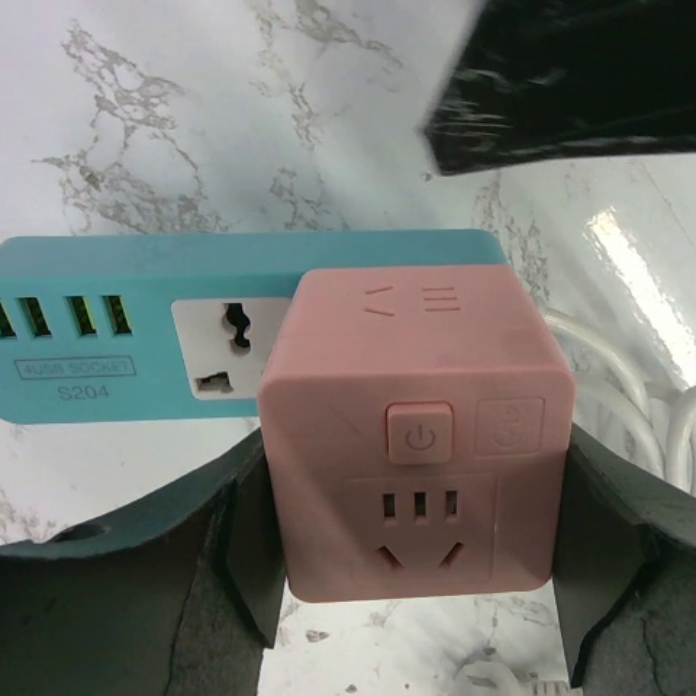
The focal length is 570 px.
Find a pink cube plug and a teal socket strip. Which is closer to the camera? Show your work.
Pink cube plug: at (416, 435), depth: about 10.5 cm
Teal socket strip: at (129, 326), depth: about 15.4 cm
Comparison: 10.5 < 15.4
Closer to the camera: pink cube plug
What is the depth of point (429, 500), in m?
0.113
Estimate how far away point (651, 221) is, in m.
0.226
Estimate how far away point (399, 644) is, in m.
0.270
